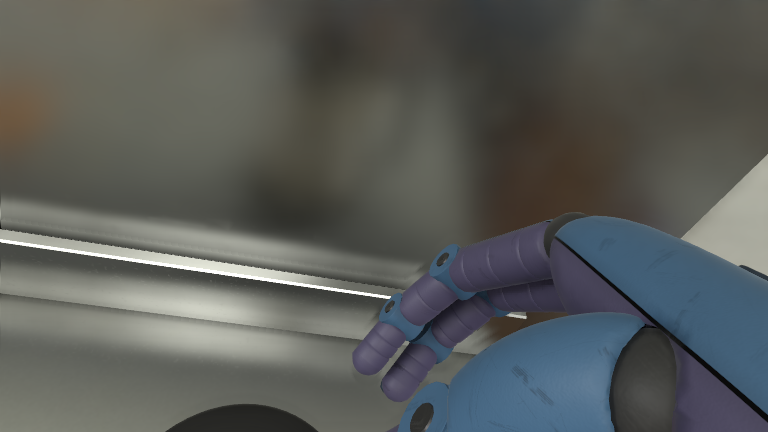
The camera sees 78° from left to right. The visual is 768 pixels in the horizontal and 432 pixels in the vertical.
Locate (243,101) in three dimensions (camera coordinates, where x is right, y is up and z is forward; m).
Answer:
(-0.104, 0.085, 0.350)

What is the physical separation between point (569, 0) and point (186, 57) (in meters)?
0.257

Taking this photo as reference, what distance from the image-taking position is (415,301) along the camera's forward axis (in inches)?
7.21

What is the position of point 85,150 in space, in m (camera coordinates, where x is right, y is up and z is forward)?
(-0.241, 0.053, 0.382)

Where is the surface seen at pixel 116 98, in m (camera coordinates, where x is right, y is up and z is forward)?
(-0.197, 0.087, 0.348)

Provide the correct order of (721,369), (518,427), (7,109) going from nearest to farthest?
(721,369), (518,427), (7,109)

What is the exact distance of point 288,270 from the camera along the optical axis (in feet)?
1.613

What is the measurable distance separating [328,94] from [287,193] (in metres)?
0.107

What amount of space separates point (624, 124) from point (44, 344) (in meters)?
0.561

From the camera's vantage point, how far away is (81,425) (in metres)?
0.420

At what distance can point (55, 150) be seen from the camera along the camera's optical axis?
0.382 m

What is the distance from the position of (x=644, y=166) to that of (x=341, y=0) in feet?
0.918

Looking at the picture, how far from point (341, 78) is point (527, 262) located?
23.9 centimetres

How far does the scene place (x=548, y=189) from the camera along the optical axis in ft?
1.356

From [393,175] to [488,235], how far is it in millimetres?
119

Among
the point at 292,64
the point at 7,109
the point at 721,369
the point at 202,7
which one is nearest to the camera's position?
the point at 721,369

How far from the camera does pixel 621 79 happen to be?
1.112ft

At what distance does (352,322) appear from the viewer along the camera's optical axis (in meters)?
0.522

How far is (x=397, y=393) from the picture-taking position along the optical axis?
19.1 cm

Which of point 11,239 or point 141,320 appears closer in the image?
point 11,239

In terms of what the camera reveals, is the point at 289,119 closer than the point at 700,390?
No

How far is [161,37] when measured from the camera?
316 mm

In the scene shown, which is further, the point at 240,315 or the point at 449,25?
the point at 240,315
